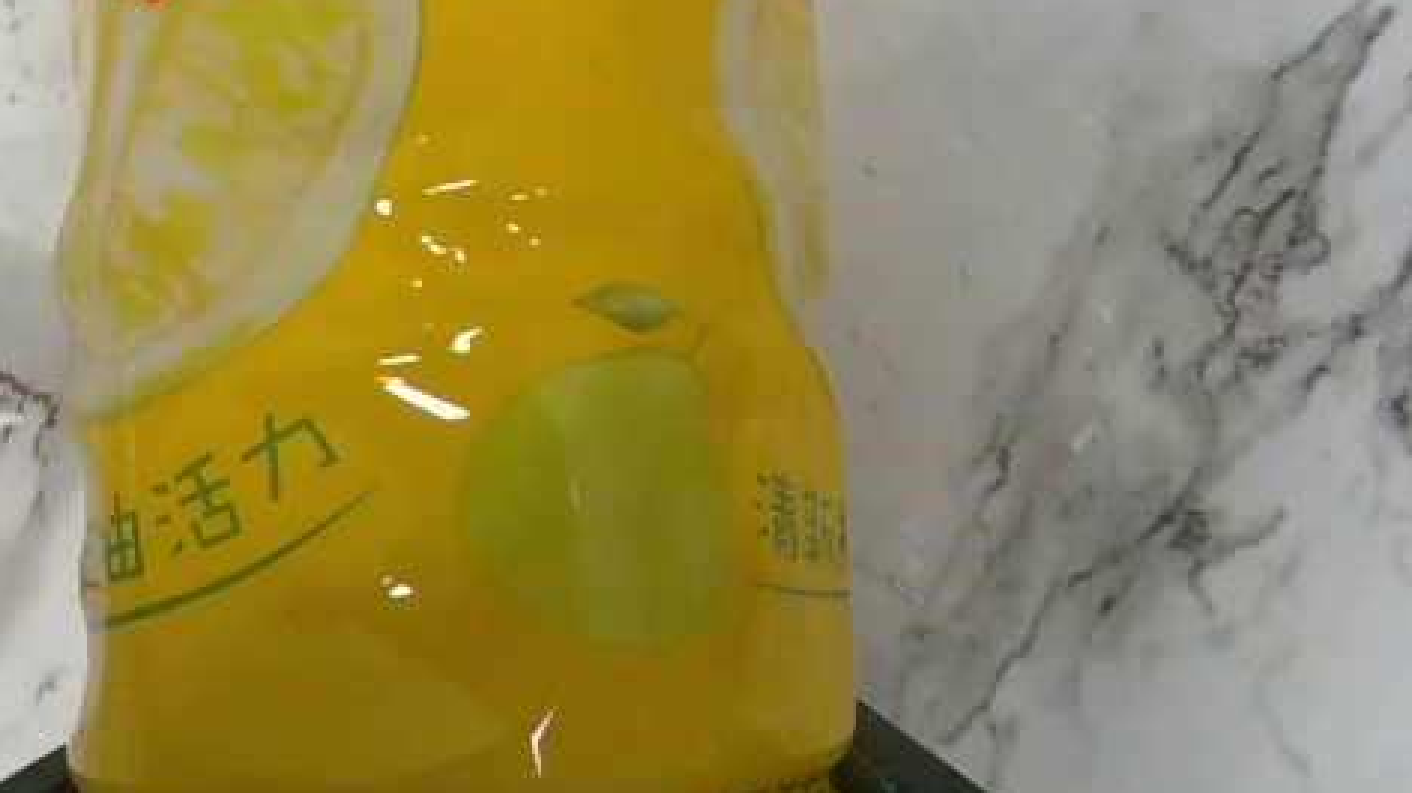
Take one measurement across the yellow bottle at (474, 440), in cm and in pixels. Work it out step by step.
Real size: about 5.8 cm
Endpoints: (85, 447), (836, 434)
Size in the image = sqrt((836 - 85)^2 + (447 - 434)^2) = 751 px
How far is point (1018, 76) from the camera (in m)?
0.16
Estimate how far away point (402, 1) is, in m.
0.09
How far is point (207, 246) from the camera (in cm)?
8.9
